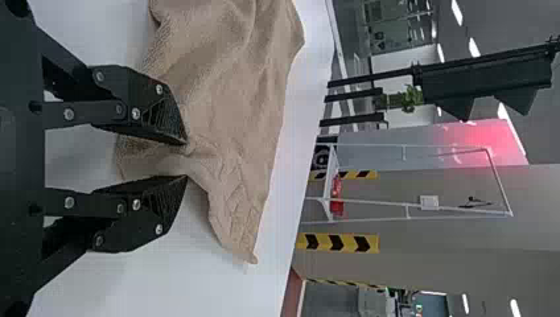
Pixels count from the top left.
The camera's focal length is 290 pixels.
quick check: the surface at (x=390, y=206) or the surface at (x=340, y=278) closer to cam?
The surface at (x=390, y=206)
What is the depth value of the surface at (x=532, y=69) in feet?
5.6 feet
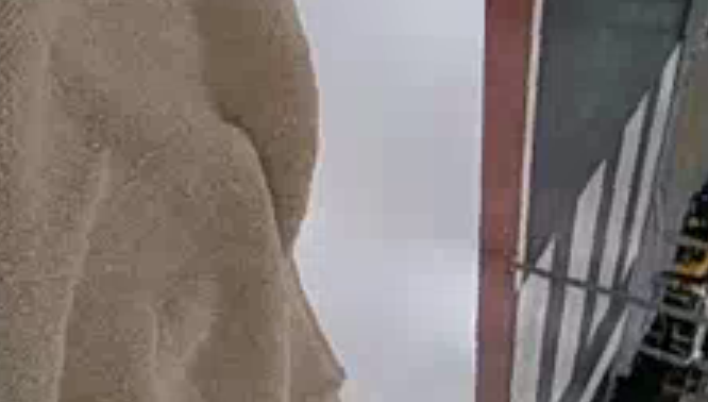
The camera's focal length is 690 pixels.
quick check: the surface at (x=629, y=253) or the surface at (x=556, y=301) closer to cam?
The surface at (x=556, y=301)
What is the depth value of the surface at (x=397, y=394) in feet?
1.9 feet
